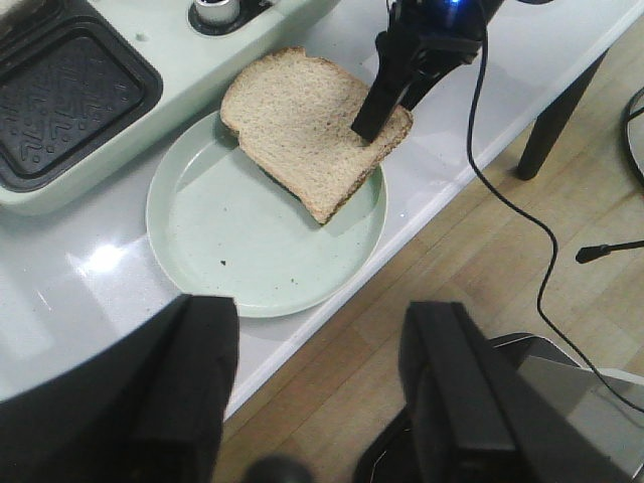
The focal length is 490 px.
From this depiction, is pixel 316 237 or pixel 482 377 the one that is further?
pixel 316 237

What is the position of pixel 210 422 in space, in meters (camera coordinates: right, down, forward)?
(-0.020, 0.036, 0.089)

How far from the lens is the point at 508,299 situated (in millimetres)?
1144

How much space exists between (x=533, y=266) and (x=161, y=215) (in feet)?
3.299

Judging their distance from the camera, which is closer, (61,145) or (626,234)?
(61,145)

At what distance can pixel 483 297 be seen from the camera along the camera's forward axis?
1149mm

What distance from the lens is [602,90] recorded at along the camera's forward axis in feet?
4.398

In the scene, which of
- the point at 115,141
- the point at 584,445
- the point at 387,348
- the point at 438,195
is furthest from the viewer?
the point at 387,348

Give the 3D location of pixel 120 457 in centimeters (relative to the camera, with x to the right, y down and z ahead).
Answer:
(-3.0, 3.5, 7.4)

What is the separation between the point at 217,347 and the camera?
0.317 feet

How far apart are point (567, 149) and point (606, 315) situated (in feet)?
1.405

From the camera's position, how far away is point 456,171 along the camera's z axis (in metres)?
0.403

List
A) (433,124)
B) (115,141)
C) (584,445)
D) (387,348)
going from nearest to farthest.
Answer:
(584,445) → (115,141) → (433,124) → (387,348)

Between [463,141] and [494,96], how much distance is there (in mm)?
55

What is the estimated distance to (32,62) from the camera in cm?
39.6

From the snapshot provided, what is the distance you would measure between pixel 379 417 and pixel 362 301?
25.3 cm

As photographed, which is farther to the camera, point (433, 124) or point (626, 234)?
point (626, 234)

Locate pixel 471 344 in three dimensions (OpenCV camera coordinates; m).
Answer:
(0.029, 0.024, 0.095)

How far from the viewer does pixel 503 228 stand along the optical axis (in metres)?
1.209

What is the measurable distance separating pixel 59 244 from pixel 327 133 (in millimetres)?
230

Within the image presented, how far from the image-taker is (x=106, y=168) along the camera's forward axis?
37.4 cm

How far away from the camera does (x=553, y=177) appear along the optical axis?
4.102 ft

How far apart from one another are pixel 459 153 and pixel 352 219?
0.354 feet
